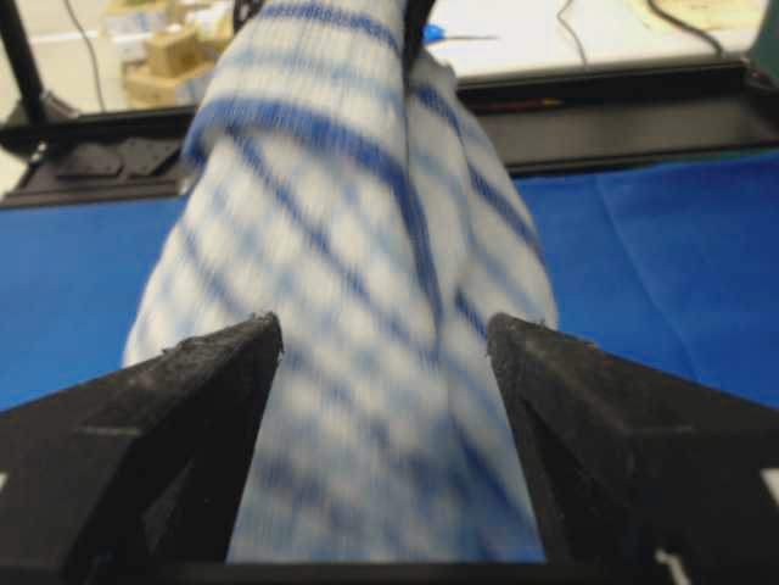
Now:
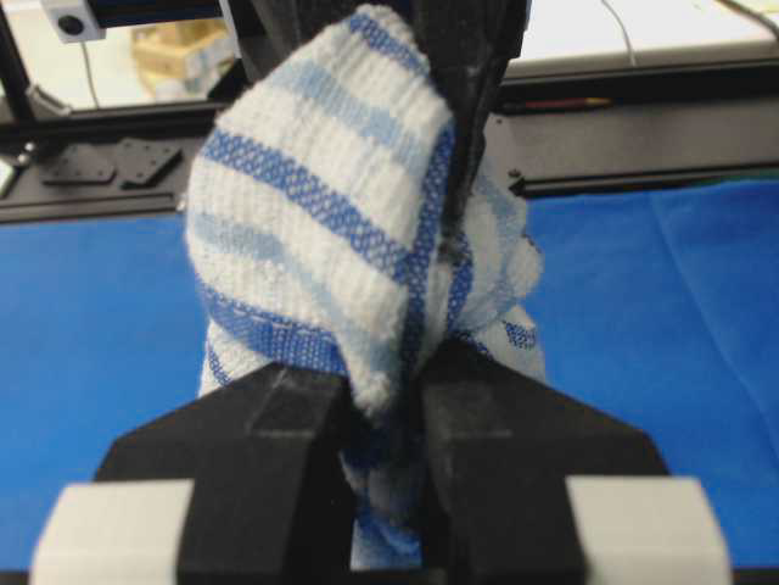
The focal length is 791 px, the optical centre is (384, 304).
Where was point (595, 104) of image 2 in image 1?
[550, 104]
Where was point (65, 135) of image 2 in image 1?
[75, 136]
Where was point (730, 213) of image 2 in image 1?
[665, 189]
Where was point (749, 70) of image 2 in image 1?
[686, 73]
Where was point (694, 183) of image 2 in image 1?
[635, 166]
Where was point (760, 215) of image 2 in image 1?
[690, 189]
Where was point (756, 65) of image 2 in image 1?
[693, 69]
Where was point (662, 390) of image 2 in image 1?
[601, 327]
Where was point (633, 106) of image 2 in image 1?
[585, 106]
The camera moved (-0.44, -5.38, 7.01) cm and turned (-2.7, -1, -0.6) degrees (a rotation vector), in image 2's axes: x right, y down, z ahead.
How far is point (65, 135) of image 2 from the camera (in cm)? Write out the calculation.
Match in image 1: (75, 136)
Lens distortion: small
Corrected for the turn = (75, 136) rotated by (2.7, 1, 0.6) degrees = (89, 95)
Parallax in y = 95 − 135 = -40 px
Pixels from centre = 95 − 304 = -209 px
Depth = (focal length × move down − pixels from centre × move ahead) / parallax = (791 × (-5.38) − (-209) × 7.01) / (-40) = (-4255.58 − (-1465.09)) / (-40) = -2790.49 / (-40) = 69.8 cm
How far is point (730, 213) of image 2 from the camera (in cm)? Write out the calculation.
Match in image 1: (665, 189)
Lens distortion: small
Corrected for the turn = (665, 189) rotated by (2.7, 1, 0.6) degrees = (684, 153)
Parallax in y = 153 − 213 = -60 px
Pixels from centre = 153 − 304 = -151 px
Depth = (focal length × move down − pixels from centre × move ahead) / parallax = (791 × (-5.38) − (-151) × 7.01) / (-60) = (-4255.58 − (-1058.51)) / (-60) = -3197.07 / (-60) = 53.3 cm
